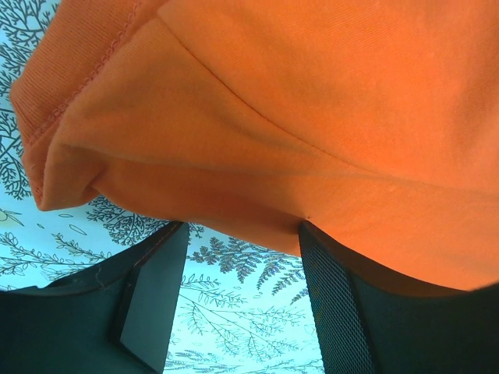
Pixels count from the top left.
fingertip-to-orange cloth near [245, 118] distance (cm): 6.1
